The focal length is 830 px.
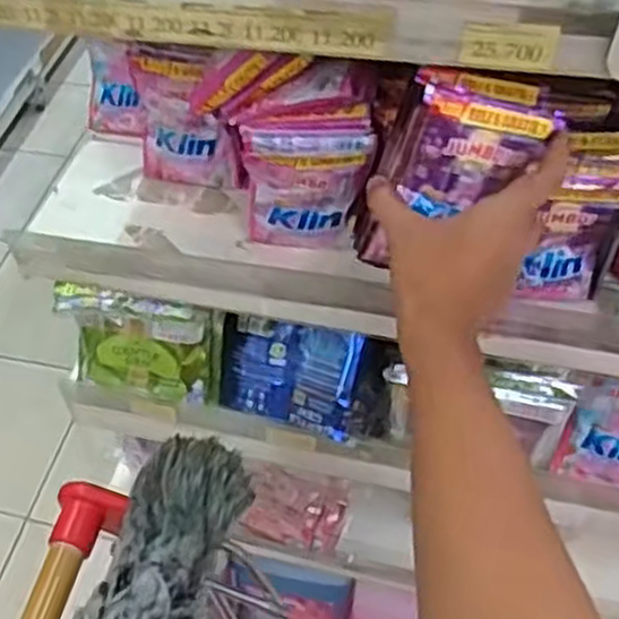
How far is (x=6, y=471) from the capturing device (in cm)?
187.9

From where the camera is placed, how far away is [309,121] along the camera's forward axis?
2.122 feet

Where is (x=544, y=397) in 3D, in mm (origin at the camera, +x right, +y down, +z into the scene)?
(193, 74, 731)

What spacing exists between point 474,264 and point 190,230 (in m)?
0.320

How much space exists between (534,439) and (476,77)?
342mm

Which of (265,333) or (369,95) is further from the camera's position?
(265,333)

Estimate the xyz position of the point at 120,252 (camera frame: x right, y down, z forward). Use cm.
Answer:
(-16.9, -5.0, 72.3)

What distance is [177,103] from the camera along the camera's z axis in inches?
28.72

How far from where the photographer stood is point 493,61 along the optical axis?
0.513m

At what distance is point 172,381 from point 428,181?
1.246 feet

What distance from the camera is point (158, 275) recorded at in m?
0.725

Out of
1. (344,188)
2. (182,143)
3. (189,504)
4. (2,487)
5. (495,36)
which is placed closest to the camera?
(495,36)

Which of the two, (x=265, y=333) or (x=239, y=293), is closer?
(x=239, y=293)

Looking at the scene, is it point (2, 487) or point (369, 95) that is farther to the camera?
point (2, 487)

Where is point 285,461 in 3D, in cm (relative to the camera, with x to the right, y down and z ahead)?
(-2.6, 15.6, 85.3)

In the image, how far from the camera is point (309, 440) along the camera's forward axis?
83.2cm

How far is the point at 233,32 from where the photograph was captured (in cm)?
52.8

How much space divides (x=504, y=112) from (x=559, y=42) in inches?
2.22

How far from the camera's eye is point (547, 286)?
2.235ft

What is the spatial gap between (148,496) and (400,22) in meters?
0.374

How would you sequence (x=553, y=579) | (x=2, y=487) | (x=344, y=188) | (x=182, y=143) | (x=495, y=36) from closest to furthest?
1. (x=553, y=579)
2. (x=495, y=36)
3. (x=344, y=188)
4. (x=182, y=143)
5. (x=2, y=487)

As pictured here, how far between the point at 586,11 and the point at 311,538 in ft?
2.310

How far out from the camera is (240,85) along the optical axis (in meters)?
0.620
